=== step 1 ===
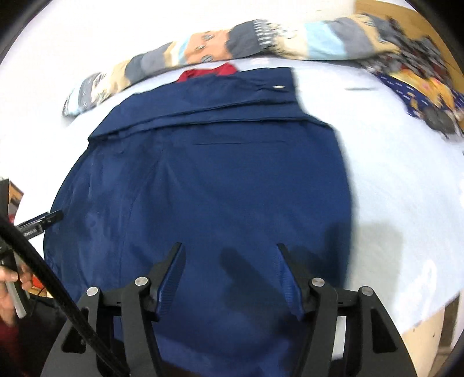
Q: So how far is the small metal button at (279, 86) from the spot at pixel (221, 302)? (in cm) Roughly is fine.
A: 37 centimeters
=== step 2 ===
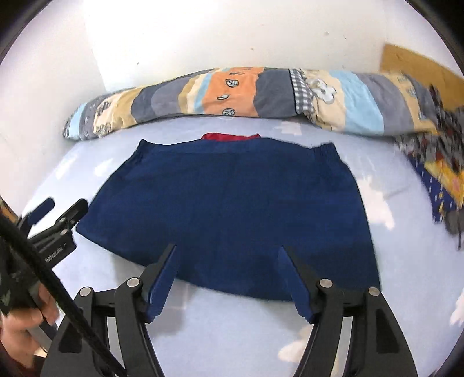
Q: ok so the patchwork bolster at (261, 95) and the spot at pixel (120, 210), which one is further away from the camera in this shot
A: The patchwork bolster at (261, 95)
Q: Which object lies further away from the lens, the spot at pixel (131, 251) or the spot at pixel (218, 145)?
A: The spot at pixel (218, 145)
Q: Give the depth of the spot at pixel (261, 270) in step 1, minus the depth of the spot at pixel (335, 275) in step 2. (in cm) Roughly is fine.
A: -5 centimeters
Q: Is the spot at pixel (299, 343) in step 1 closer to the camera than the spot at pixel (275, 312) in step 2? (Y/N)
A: Y
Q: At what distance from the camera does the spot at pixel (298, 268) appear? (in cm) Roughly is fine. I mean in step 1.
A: 8 centimeters
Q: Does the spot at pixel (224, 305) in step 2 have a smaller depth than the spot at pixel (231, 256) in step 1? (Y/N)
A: N
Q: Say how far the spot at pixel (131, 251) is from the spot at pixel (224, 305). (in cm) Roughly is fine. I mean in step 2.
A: 18 centimeters
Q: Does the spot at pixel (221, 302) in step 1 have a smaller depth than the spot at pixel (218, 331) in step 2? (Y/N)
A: Y
